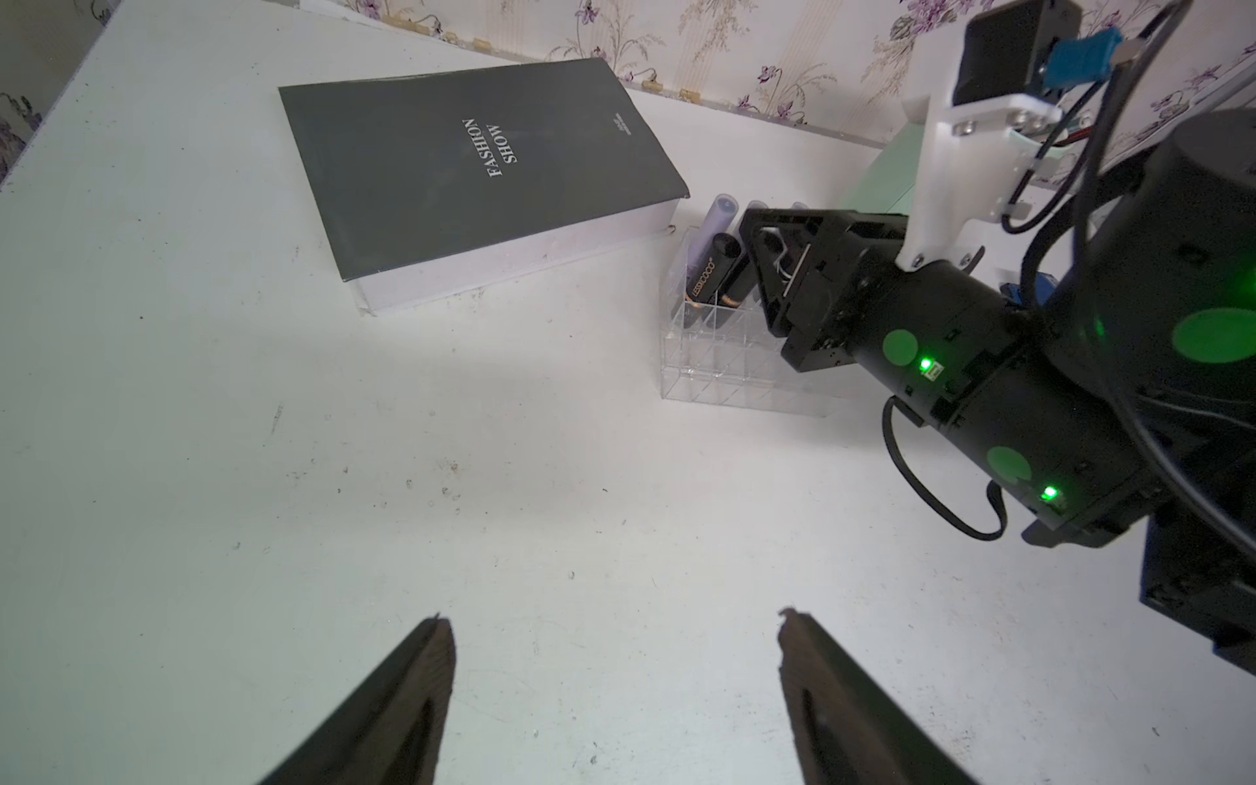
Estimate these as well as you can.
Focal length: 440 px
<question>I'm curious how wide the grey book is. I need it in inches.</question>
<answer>roughly 6.9 inches</answer>
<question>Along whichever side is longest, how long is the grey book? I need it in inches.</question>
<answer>roughly 10.6 inches</answer>
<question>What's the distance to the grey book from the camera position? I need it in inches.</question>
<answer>roughly 12.8 inches</answer>
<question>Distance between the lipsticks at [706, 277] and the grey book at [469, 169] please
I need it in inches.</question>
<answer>roughly 7.5 inches</answer>
